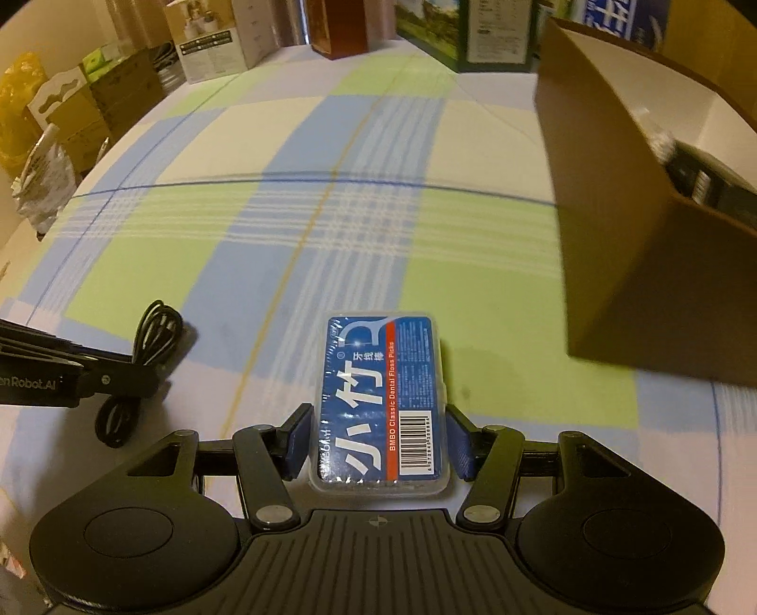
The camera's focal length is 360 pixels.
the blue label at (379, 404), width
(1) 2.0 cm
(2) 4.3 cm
(2)
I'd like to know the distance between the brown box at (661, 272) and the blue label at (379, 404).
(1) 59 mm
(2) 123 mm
(2)
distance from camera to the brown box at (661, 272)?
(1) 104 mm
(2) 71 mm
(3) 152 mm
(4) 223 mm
(1)
